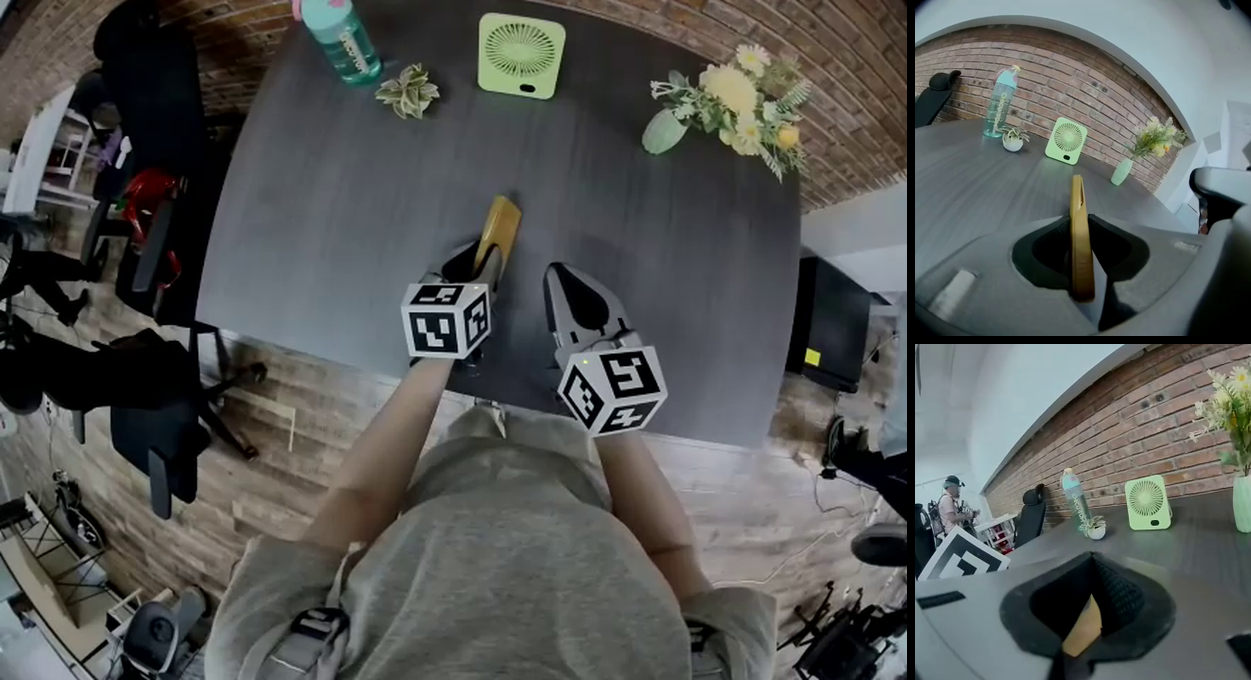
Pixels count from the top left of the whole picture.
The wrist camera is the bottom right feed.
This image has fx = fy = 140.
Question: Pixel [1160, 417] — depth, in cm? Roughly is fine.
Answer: 46 centimetres

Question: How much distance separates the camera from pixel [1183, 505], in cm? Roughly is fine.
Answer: 47 centimetres

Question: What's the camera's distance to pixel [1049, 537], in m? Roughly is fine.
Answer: 0.69 metres

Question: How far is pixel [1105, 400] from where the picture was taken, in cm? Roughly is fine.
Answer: 58 centimetres

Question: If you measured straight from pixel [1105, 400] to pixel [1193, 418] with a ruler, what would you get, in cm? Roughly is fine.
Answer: 44 centimetres

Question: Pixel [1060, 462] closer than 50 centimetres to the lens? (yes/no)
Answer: no

